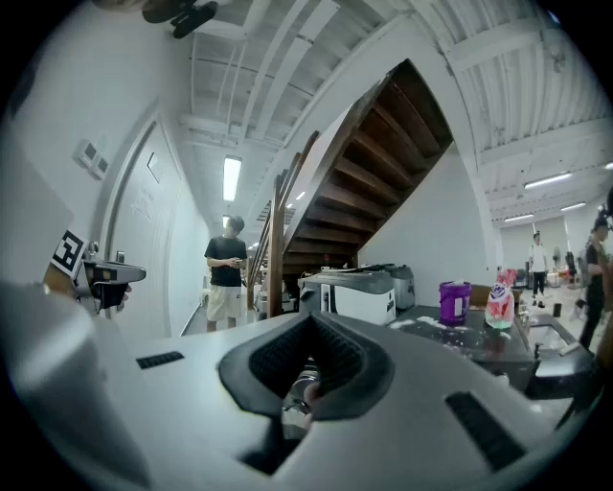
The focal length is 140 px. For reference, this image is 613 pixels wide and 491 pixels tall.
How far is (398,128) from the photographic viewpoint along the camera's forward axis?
0.951 meters

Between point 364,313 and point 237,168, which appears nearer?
point 364,313

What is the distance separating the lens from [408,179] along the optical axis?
4.612ft

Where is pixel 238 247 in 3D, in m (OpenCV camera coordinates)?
(-0.856, 0.029, 1.689)

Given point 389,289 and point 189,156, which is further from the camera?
point 189,156

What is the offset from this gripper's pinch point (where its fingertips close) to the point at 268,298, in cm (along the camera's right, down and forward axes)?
(-47.1, 59.7, 156.1)

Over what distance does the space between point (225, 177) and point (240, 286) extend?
144.0 cm

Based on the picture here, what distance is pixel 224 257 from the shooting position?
5.009ft

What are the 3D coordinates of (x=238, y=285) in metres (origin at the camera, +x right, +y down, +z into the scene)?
(-0.818, 0.465, 1.560)

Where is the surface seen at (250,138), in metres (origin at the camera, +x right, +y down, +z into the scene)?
(-0.570, -1.064, 1.184)

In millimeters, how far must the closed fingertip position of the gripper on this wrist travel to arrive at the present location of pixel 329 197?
1326

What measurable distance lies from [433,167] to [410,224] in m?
0.781

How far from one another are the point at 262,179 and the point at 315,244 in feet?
4.935

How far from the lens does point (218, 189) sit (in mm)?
2612

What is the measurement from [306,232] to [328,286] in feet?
2.857

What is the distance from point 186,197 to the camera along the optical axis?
169.0cm

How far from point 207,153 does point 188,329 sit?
2815 millimetres

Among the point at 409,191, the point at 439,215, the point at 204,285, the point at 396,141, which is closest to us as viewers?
the point at 396,141

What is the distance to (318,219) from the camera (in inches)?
58.86

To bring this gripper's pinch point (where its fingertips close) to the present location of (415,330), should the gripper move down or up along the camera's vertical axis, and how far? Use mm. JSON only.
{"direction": "down", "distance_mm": 301}

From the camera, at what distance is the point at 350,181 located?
130.2 centimetres

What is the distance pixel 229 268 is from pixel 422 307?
179.9cm

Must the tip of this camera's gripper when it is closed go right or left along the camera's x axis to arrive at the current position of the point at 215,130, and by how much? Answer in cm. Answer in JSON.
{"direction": "left", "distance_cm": 87.1}

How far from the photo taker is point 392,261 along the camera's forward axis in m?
1.787

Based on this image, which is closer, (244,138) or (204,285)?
(244,138)

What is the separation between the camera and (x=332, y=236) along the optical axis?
6.144 feet

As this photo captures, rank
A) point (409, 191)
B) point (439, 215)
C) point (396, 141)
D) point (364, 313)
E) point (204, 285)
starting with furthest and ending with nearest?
point (204, 285) → point (409, 191) → point (439, 215) → point (396, 141) → point (364, 313)
